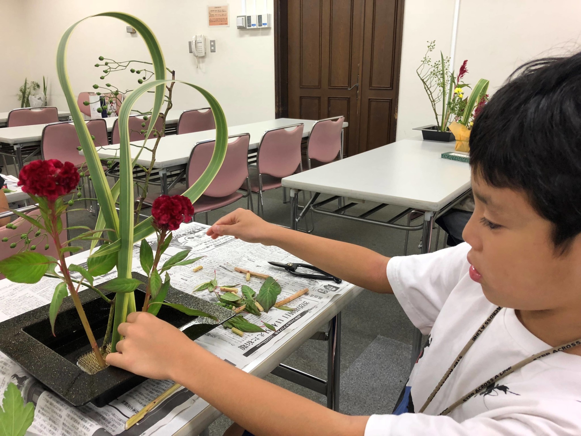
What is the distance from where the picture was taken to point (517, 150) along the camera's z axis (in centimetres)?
43

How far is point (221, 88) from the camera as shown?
5.68 metres

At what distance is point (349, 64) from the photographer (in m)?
4.89

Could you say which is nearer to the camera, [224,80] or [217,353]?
[217,353]

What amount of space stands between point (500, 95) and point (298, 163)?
8.30 ft

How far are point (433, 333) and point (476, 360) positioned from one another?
118mm

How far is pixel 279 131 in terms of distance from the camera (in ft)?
8.86

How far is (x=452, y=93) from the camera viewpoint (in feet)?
11.0

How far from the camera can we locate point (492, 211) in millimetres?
471

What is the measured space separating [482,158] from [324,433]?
0.39 m

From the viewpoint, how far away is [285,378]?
4.05ft

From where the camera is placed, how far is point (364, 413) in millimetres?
1409

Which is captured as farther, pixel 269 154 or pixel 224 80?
pixel 224 80

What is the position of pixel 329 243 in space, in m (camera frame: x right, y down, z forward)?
(0.08, 0.06, 0.90)

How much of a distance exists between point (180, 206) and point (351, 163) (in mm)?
1617

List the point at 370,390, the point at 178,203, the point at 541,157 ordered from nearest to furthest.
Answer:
the point at 541,157
the point at 178,203
the point at 370,390

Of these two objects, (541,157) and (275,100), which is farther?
(275,100)

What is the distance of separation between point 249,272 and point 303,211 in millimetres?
903

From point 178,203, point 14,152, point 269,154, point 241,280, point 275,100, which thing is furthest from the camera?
point 275,100

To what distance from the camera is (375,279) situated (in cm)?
87

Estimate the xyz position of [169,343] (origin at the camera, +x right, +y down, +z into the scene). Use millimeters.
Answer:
(-172, 178, 588)

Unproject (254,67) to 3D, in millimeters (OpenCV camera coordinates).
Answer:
(-459, -1932, 5344)

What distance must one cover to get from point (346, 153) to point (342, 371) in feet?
12.7
